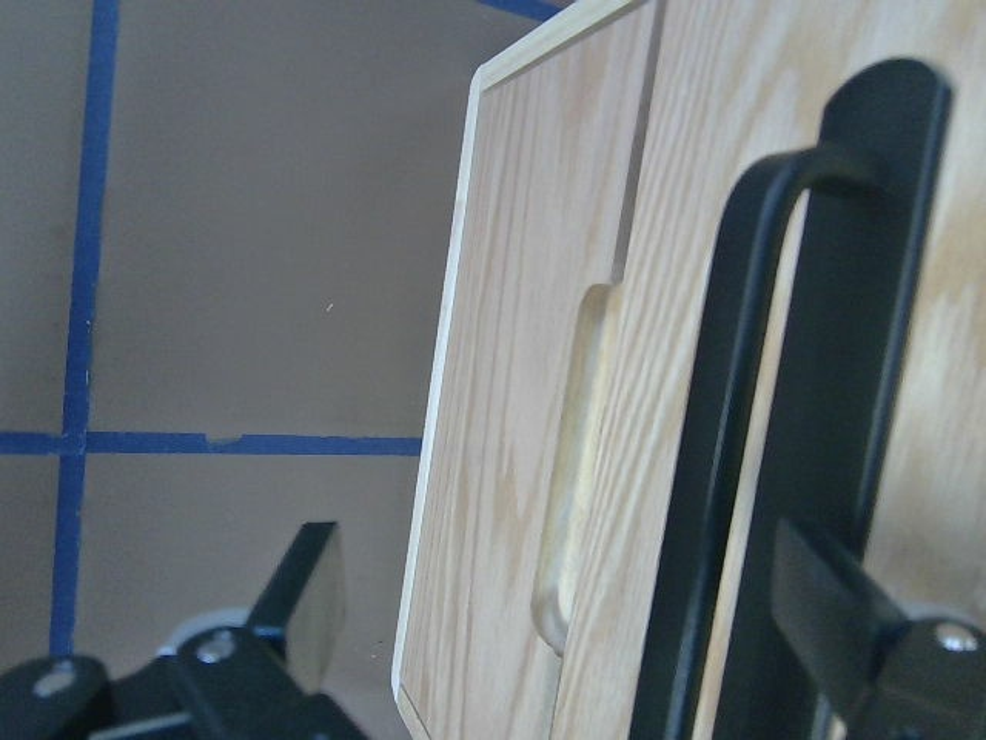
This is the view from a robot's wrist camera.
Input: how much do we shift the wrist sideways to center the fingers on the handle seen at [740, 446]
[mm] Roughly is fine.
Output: 33 right
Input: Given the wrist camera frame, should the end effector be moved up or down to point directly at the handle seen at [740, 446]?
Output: up
